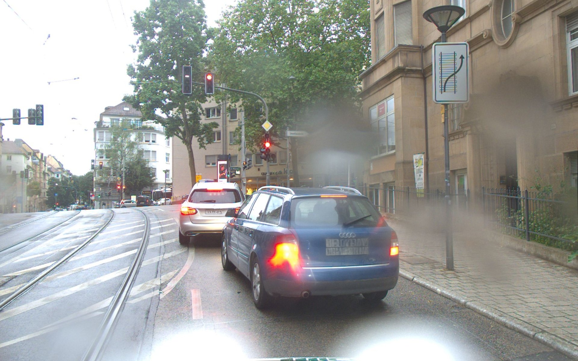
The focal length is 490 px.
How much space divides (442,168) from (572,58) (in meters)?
6.14

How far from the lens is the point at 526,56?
512 inches

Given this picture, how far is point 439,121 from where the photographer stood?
17.5 metres

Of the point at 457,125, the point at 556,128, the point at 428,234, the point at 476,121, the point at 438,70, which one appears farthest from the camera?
the point at 457,125

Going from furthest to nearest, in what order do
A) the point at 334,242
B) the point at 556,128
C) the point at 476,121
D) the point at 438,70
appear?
the point at 476,121, the point at 556,128, the point at 438,70, the point at 334,242

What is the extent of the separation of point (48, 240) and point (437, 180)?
41.6ft

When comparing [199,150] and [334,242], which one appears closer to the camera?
[334,242]

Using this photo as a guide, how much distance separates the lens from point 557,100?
461 inches

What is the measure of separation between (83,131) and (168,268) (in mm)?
28952

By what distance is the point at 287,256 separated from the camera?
528cm

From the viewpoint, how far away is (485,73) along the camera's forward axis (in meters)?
14.7

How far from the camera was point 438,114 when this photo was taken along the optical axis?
17438mm

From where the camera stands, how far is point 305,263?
5.35 metres

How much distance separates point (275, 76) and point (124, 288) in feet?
123

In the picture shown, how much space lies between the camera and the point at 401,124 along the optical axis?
1815cm

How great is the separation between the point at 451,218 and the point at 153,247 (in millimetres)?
10089

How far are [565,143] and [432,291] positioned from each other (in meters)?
6.85

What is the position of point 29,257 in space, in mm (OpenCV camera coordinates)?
(-5550, 1596, 10210)

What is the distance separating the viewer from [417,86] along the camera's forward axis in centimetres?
1823

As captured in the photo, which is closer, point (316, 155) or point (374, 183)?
point (374, 183)

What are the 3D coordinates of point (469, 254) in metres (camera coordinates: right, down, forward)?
(3.49, 1.45, 9.65)

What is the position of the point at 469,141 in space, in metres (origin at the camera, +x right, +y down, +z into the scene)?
(5.22, -1.03, 14.42)

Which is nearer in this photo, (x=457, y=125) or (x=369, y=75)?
(x=457, y=125)
